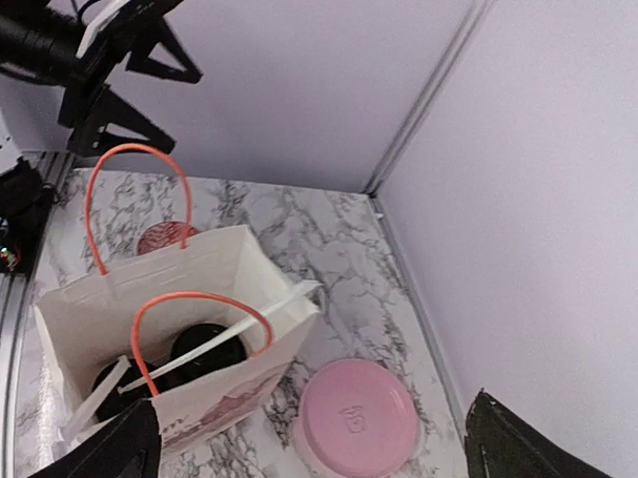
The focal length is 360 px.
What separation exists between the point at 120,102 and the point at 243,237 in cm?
16.9

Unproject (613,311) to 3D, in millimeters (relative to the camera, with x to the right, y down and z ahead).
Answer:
(400, 97, 374)

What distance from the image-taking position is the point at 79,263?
50.9 centimetres

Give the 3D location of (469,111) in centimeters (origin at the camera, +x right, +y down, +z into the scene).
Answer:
(29.9, -25.1, 64.8)

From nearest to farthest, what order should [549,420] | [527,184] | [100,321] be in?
[100,321] → [549,420] → [527,184]

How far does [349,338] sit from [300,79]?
0.50 meters

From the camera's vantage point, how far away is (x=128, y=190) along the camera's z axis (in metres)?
0.65

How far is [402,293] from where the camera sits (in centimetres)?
73.3

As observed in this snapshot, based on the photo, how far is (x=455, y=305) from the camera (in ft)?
2.16

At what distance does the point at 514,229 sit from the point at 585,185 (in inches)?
5.88

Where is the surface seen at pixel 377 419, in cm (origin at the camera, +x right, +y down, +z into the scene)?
(9.5, 28.7, 52.3)

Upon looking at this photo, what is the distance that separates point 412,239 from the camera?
31.14 inches

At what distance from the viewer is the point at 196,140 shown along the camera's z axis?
0.72 metres

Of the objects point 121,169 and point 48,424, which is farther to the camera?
point 121,169

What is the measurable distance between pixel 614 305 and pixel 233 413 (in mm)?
512

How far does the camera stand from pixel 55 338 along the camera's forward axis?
8.71 inches

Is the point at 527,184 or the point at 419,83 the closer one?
the point at 527,184

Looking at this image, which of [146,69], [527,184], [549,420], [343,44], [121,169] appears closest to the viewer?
[146,69]

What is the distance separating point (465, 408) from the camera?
59.1 centimetres

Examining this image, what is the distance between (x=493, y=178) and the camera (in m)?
0.59

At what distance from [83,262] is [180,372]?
0.31 meters

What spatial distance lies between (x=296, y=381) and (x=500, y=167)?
0.50m

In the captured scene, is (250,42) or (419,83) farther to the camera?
(419,83)
